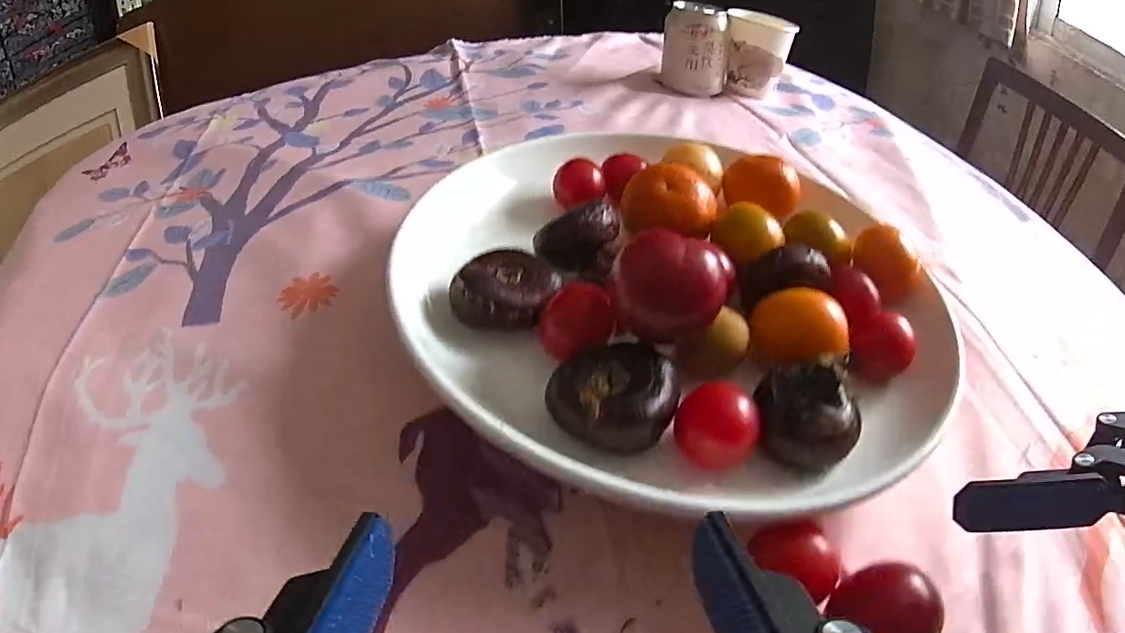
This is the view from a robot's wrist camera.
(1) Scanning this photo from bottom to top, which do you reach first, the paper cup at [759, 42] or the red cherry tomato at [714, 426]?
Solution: the red cherry tomato
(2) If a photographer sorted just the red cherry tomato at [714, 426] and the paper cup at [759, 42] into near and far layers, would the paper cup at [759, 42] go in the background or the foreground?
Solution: the background
